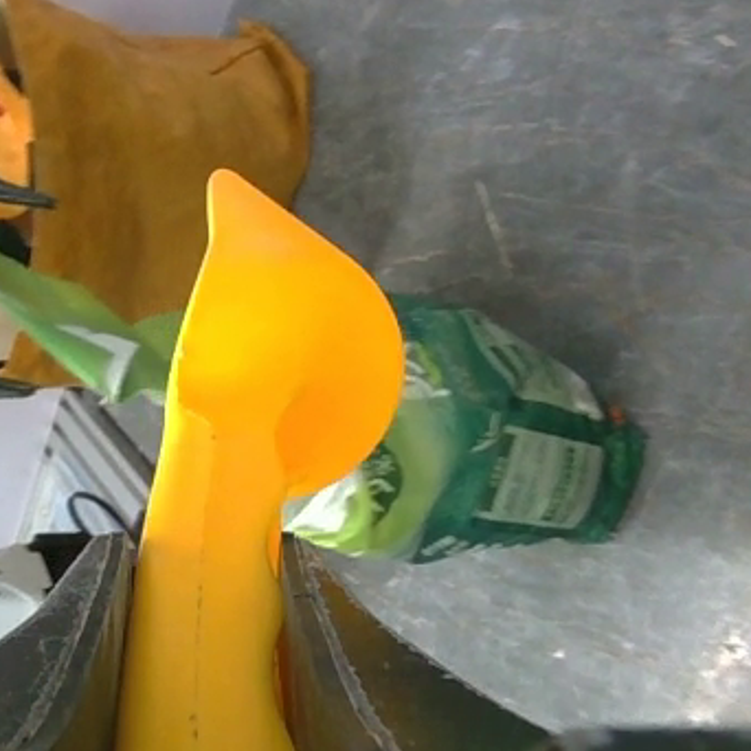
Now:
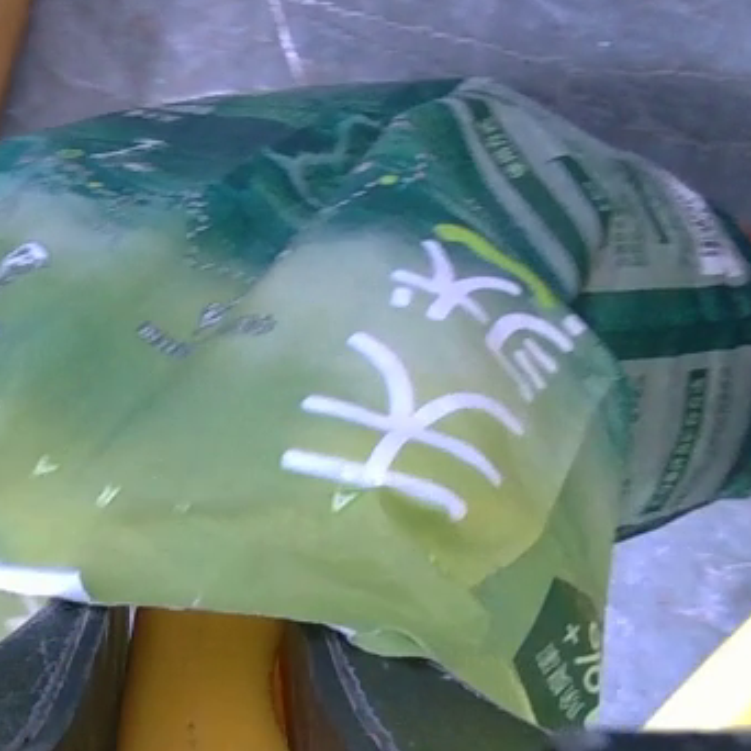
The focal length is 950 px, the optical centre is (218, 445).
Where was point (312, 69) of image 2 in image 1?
[509, 234]
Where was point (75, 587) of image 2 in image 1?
moved
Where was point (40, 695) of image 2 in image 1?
on the gripper
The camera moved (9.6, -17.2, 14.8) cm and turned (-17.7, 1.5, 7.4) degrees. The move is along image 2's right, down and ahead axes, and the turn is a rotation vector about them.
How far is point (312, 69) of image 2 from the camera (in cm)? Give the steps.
In image 1: (509, 234)
Lens distortion: small
Corrected for the turn = (509, 234) rotated by (17.7, -1.5, -7.4) degrees = (466, -146)
Parallax in y = -146 − 69 = -215 px
Pixels from centre = -146 − 445 = -591 px
Depth = (focal length × move down − pixels from centre × move ahead) / parallax = (950 × (-17.2) − (-591) × 14.8) / (-215) = (-16340 − (-8746.8)) / (-215) = -7593.2 / (-215) = 35.3 cm
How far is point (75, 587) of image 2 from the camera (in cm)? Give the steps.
In image 1: it moved, so can't triangulate
Estimated depth ≈ 11.3 cm
